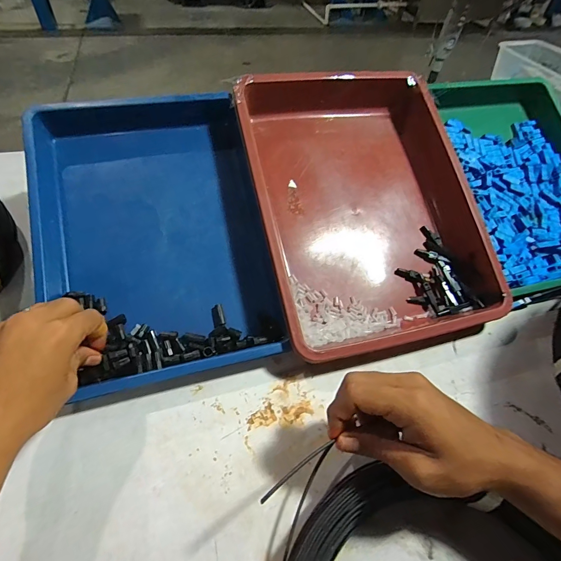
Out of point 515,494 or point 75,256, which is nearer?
point 515,494

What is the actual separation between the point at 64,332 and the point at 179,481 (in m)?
0.157

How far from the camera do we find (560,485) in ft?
0.771

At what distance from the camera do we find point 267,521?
28.2 centimetres

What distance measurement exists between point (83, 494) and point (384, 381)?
0.862ft

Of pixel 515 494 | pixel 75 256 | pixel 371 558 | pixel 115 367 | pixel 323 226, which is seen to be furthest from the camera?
pixel 323 226

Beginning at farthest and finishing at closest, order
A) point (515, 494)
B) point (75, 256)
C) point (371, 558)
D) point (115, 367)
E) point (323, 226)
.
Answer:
point (323, 226), point (75, 256), point (115, 367), point (371, 558), point (515, 494)

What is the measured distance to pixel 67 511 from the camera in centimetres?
27.8

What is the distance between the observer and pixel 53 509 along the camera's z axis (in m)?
0.279

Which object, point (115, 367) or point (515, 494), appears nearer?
point (515, 494)

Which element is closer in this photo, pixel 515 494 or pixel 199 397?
pixel 515 494

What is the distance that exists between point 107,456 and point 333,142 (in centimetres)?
44.9

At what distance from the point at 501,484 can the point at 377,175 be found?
37.1 centimetres

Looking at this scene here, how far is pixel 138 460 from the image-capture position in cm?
30.5

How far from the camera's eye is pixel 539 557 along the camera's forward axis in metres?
0.275

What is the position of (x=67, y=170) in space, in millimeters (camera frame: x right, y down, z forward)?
(-246, -126, 399)

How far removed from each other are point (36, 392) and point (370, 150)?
0.462 meters

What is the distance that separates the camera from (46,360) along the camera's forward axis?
24.4cm

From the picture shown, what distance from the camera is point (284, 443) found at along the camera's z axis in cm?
31.9

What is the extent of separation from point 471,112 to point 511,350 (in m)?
0.424

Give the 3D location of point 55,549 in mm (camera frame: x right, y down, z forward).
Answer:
(-171, 204, 263)

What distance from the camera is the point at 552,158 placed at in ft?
1.702

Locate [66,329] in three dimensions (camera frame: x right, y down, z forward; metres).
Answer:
(-0.161, 0.037, 0.260)
